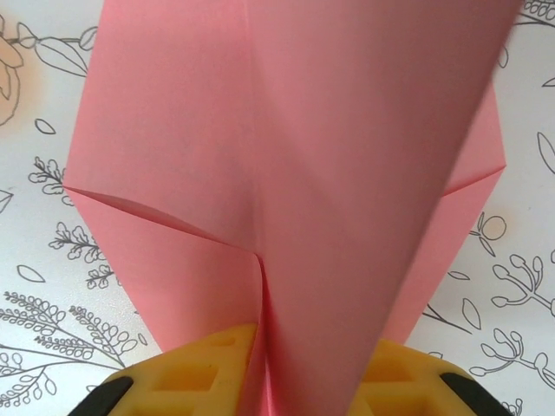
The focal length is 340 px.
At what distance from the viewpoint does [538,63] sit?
0.269 ft

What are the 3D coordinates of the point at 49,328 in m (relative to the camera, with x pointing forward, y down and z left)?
(0.088, 0.032, 0.060)

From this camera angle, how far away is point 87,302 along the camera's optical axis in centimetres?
8.7

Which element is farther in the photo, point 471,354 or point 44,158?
point 471,354

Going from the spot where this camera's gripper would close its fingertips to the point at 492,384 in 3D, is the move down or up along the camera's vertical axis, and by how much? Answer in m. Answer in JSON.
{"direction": "down", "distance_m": 0.018}

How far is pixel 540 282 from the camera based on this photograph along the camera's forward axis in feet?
0.314

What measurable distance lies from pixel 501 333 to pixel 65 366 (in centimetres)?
12.4

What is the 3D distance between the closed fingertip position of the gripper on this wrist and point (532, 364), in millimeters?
77

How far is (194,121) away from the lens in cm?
8.0

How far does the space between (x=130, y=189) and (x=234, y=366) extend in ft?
0.155

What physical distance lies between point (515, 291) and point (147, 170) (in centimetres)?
10.5

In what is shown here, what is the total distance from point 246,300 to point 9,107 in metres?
0.072

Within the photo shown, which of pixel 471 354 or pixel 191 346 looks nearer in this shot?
pixel 191 346

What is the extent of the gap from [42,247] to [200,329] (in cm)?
4.5

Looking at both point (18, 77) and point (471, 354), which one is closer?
point (18, 77)

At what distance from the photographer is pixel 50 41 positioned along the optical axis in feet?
0.240

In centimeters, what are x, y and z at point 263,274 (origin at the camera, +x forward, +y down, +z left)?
(8.8, 1.7, 0.4)

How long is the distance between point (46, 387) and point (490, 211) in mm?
129

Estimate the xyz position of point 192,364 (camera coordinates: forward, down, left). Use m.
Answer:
(0.069, 0.032, 0.018)

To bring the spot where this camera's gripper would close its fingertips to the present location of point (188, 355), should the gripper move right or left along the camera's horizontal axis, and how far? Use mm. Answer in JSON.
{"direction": "left", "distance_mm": 20}

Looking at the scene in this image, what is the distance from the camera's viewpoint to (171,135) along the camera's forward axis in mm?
80

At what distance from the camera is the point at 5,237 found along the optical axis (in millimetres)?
82

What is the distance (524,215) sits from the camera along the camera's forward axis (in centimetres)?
9.1

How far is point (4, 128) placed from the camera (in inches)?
3.00

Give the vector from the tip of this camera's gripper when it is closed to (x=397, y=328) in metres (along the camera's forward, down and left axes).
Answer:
(0.001, -0.002, -0.032)
